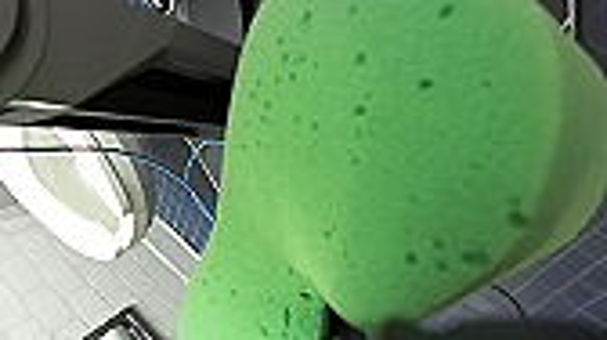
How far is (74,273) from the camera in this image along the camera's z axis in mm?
1132

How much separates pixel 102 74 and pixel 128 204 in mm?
550

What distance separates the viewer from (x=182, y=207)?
3.805ft

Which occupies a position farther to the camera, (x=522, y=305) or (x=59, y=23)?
(x=522, y=305)

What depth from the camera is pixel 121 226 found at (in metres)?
0.705

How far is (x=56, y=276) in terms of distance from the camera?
1.109 m

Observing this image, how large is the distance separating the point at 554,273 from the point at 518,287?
0.206 ft

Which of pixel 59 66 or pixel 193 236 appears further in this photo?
pixel 193 236

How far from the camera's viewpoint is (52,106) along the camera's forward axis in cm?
17.8

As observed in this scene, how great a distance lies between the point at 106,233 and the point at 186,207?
0.376m

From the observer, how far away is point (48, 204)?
0.845m

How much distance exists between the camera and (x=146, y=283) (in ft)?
3.790

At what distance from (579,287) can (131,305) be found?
1.213 meters

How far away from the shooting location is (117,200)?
0.663m

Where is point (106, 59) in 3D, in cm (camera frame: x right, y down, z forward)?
(-11.7, -7.0, 19.5)

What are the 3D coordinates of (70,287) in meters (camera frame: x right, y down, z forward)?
(-0.783, 0.400, 1.093)

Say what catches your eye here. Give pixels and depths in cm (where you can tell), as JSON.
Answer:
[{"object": "dark tiled floor", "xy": [561, 291], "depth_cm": 52.9}, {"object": "green sponge", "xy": [388, 171]}]

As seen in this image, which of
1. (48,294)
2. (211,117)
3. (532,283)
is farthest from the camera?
(48,294)
